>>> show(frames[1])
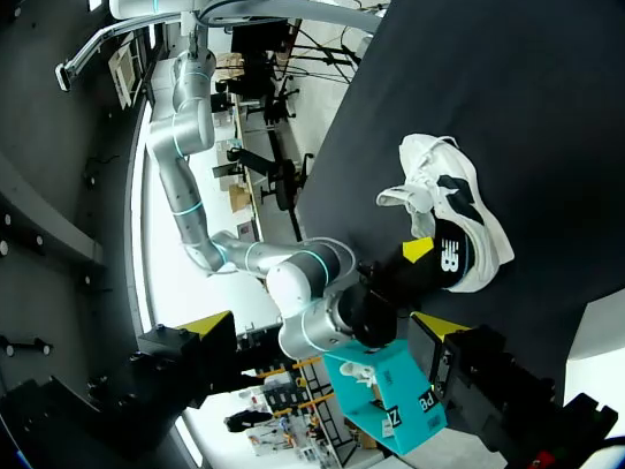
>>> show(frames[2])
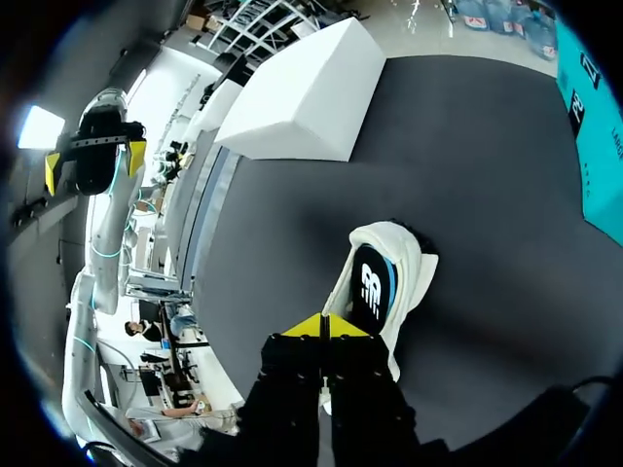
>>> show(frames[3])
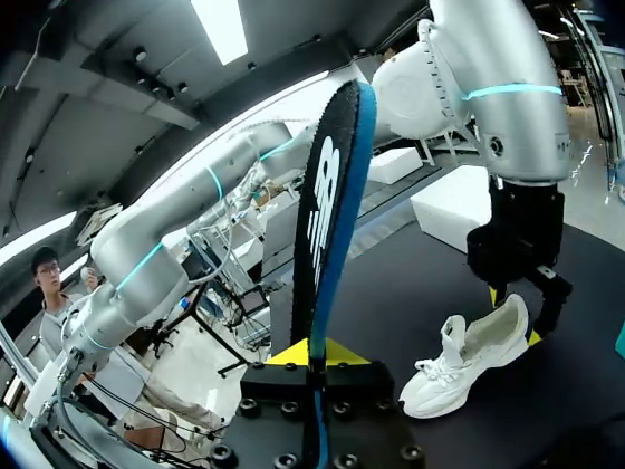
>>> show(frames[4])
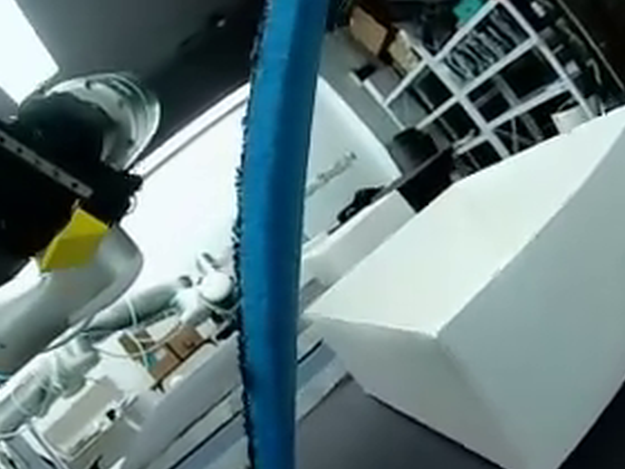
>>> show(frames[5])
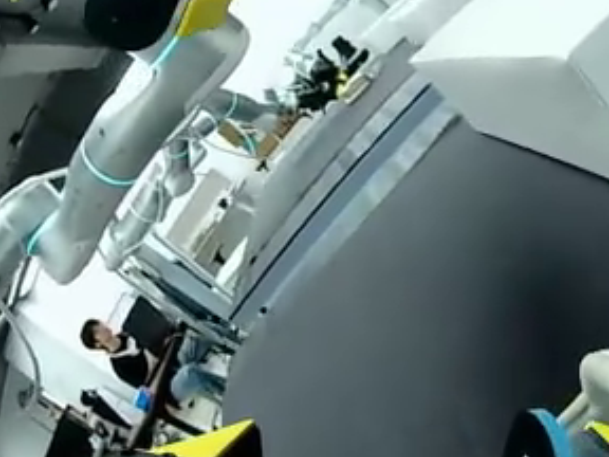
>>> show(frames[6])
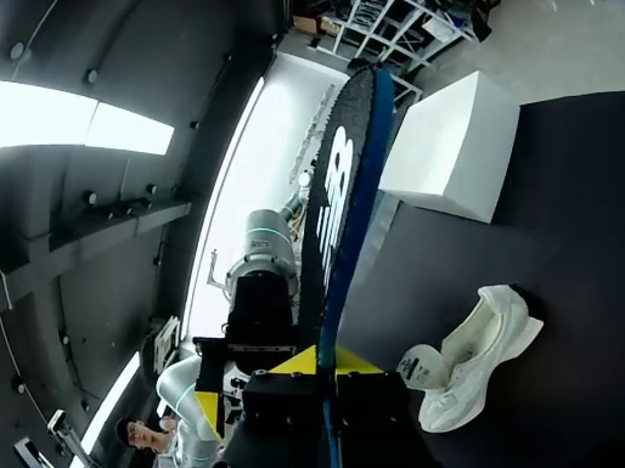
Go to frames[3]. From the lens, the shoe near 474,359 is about 25.5 centimeters away.
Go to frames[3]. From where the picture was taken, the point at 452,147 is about 347.3 centimeters away.
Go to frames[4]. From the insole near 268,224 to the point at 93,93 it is 34.0 centimeters.
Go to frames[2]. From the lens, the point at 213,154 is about 92.5 centimeters away.
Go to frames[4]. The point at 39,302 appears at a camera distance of 44.9 centimeters.
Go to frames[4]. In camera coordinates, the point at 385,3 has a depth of 429.1 centimeters.
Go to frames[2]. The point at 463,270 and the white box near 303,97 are 30.5 centimeters apart.
